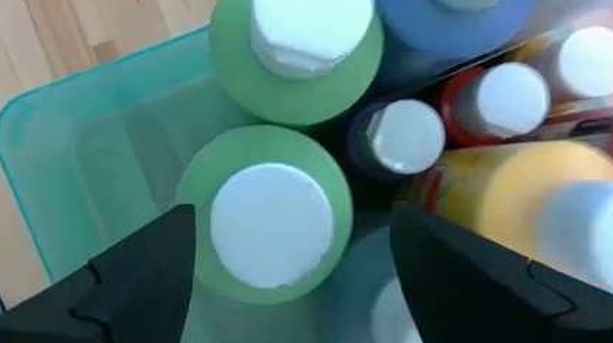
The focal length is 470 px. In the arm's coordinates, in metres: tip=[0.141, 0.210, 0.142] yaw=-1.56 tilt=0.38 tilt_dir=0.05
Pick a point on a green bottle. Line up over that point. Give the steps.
Green bottle: at (265, 216)
Going straight down, the gripper lands at: (304, 226)
Gap right in the picture ≈ -0.009 m
Gap up in the picture ≈ 0.002 m
Picture right, in the arm's axes = (cos(yaw), sin(yaw)) = (cos(-1.56), sin(-1.56)) = (0.011, -1.000)
Picture up, in the arm's axes = (-sin(yaw), cos(yaw)) = (1.000, 0.011)
Move = gap right × picture right + gap up × picture up = -0.009 × (0.011, -1.000) + 0.002 × (1.000, 0.011) = (0.002, 0.009) m
New position = tip + move = (0.141, 0.210) + (0.002, 0.009) = (0.143, 0.219) m
Length of the move = √(0.002² + 0.009²) = 0.009 m
Lined up before the move (within 0.02 m)? 0.009 < 0.02, so yes
